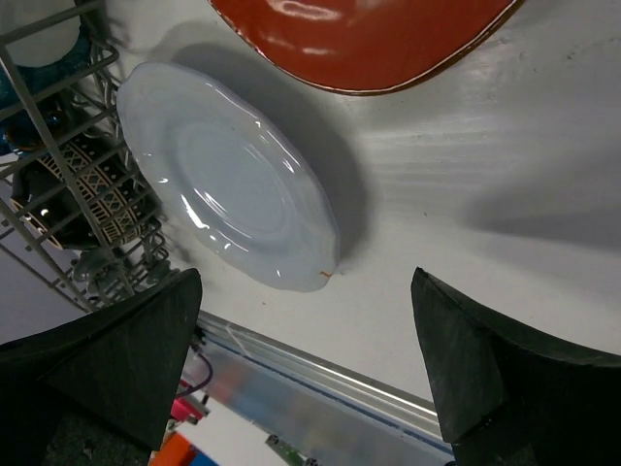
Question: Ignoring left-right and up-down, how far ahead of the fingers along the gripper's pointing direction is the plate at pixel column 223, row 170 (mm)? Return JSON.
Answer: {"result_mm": 89}

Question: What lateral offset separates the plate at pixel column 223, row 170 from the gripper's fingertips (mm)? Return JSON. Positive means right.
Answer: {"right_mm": -51}

